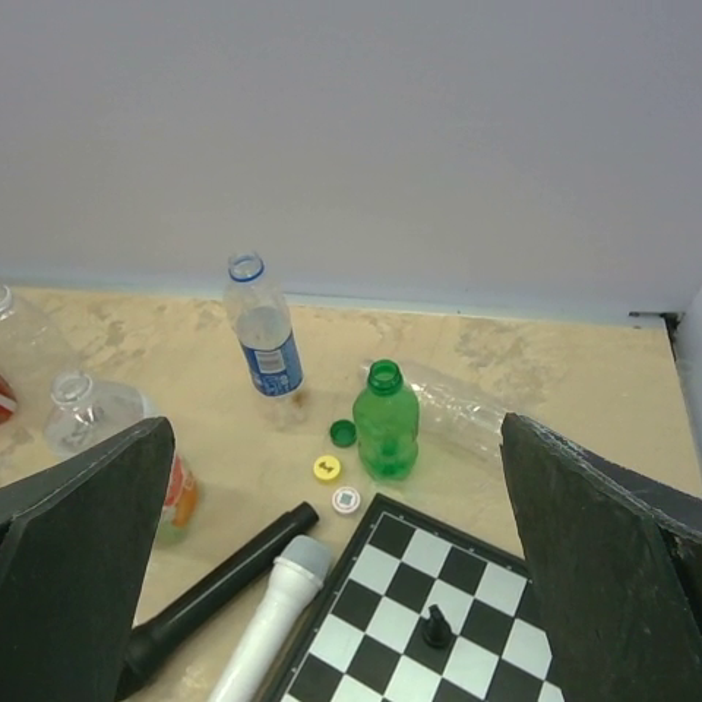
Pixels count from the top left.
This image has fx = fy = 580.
How far is it, along the gripper's heading, from the fingertips to the bottle at (388, 402)?
a. 42 centimetres
b. 82 centimetres
c. 21 centimetres
d. 162 centimetres
c

Say whether the arm needs to shift left or right to align with the black microphone.
a. right
b. left
b

Camera view: the bottle at (388, 402) left or right of the gripper?
a. left
b. right
b

how far is the black microphone in front of gripper along the direction its pointing
a. 4 centimetres
b. 3 centimetres
a

